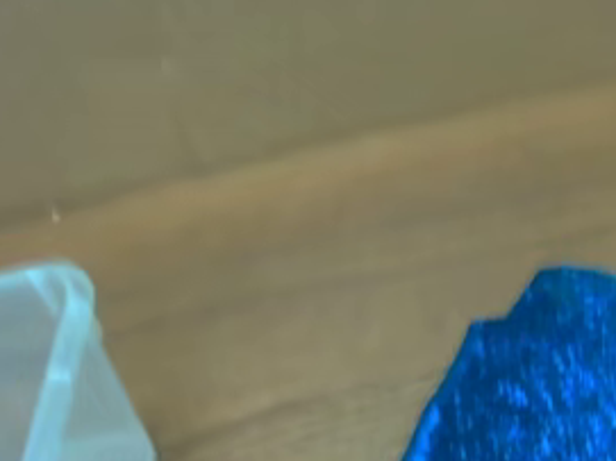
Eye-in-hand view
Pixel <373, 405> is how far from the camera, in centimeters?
42.7
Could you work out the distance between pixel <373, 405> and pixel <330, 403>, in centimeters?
2.7
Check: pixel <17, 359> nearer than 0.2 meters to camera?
no
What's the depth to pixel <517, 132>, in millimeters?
572
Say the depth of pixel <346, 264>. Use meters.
0.515
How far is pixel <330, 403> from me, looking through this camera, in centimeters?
43.6
